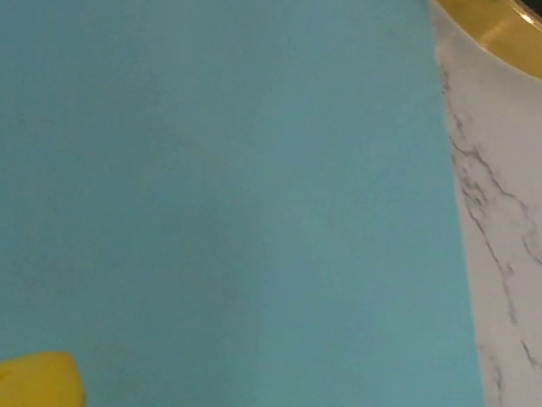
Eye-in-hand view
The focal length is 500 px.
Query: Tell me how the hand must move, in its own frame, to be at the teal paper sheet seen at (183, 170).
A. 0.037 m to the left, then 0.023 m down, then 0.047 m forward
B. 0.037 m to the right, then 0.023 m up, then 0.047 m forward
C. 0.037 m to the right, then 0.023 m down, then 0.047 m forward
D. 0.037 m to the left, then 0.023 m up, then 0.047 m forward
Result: D.
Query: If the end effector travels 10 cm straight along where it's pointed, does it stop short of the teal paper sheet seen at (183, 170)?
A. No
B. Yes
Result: A.
